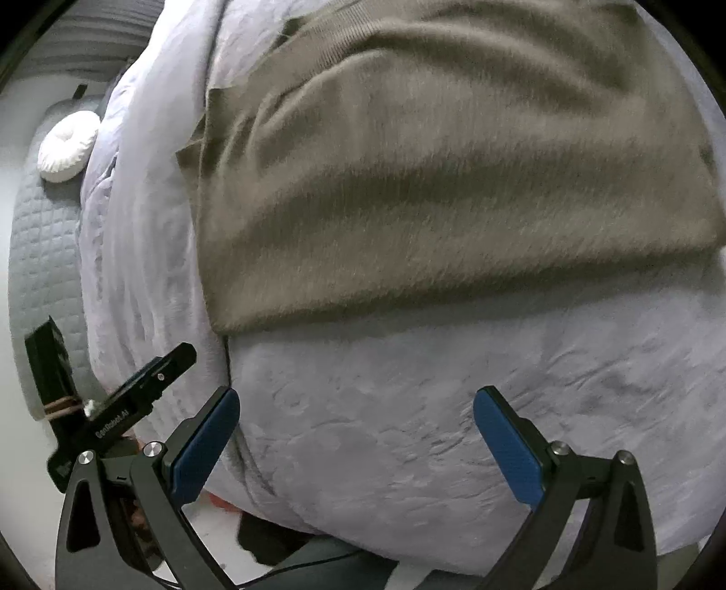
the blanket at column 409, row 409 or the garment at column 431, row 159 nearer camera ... The garment.
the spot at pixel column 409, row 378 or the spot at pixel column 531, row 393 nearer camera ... The spot at pixel column 531, row 393.
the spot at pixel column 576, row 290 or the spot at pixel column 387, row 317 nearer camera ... The spot at pixel column 576, row 290.
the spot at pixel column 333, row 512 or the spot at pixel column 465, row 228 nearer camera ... The spot at pixel column 465, row 228.
